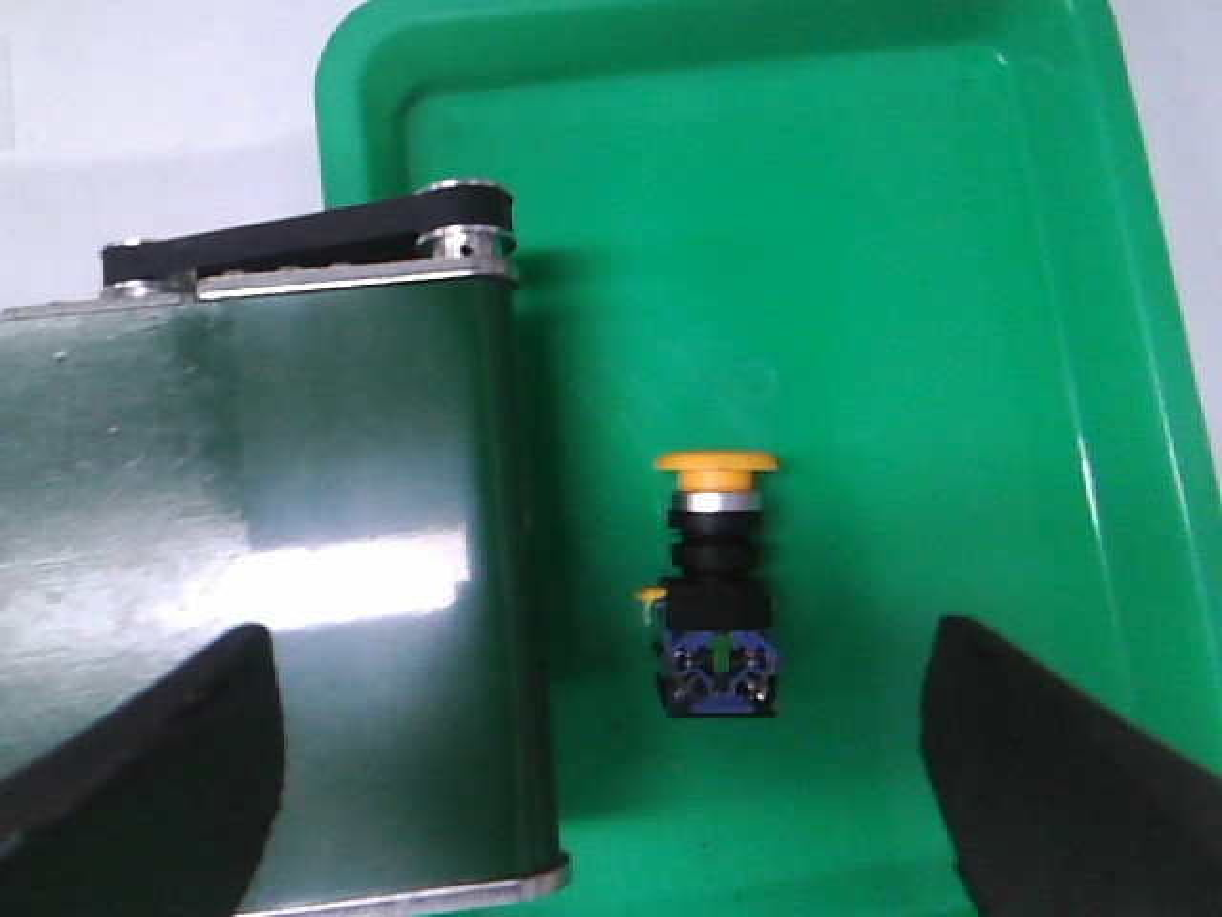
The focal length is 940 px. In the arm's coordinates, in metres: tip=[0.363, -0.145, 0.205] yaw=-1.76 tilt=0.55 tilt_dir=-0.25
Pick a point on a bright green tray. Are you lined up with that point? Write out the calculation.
Bright green tray: pixel (846, 237)
Going straight down, the gripper lands at: (605, 645)
Error right in the picture ≈ 0.088 m
Error up in the picture ≈ 0.137 m
Picture right, in the arm's axes = (cos(yaw), sin(yaw)) = (cos(-1.76), sin(-1.76)) = (-0.188, -0.982)
Picture up, in the arm's axes = (-sin(yaw), cos(yaw)) = (0.982, -0.188)
Move = error right * picture right + error up * picture up = 0.088 * (-0.188, -0.982) + 0.137 * (0.982, -0.188) = (0.118, -0.112) m
New position = tip + move = (0.363, -0.145) + (0.118, -0.112) = (0.481, -0.257) m
Length of the move = sqrt(0.118^2 + (-0.112)^2) = 0.163 m
Lined up (within 0.02 m)? 0.163 >= 0.02, so no
